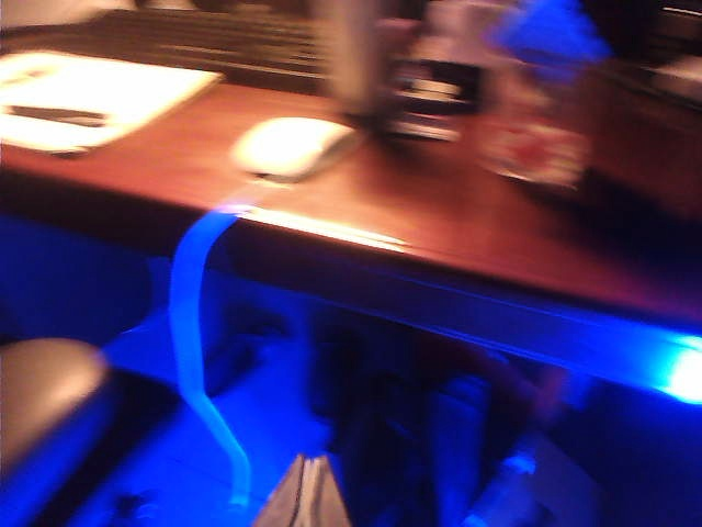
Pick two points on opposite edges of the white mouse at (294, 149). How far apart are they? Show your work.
Physical size ≈ 10.6 cm
Edge pixels: (231, 149), (346, 149)
Apparent size = 346 − 231 = 115 px
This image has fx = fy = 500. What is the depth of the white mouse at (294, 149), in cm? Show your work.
Depth = focal length × physical size / apparent size = 500 × 10.6 / 115 = 46.1 cm
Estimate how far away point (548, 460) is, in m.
0.816
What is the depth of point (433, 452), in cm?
70.5
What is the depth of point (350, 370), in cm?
119.1
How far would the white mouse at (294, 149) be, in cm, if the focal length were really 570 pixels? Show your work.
Depth = focal length × physical size / apparent size = 570 × 10.6 / 115 = 52.5 cm
